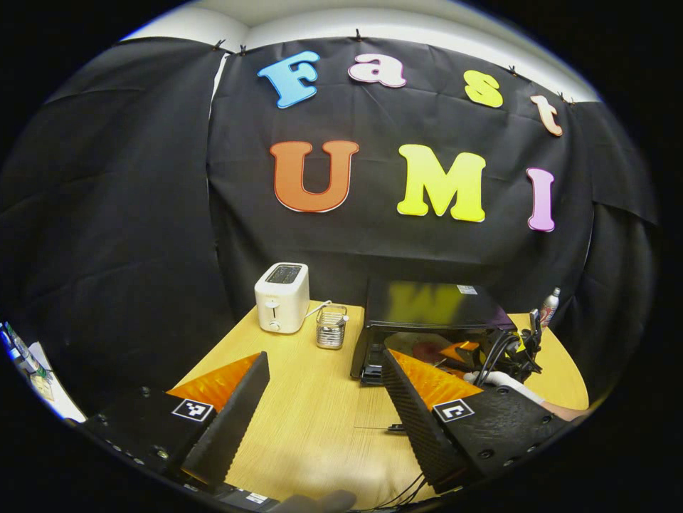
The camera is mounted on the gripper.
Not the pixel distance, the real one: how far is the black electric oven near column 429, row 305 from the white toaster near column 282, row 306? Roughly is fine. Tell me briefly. Estimated: 34 centimetres.
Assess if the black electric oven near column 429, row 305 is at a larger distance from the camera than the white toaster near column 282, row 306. No
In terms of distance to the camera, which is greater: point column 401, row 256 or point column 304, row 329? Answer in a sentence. Point column 401, row 256 is further away.
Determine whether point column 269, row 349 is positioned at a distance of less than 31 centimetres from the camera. No
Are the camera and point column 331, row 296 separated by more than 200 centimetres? No
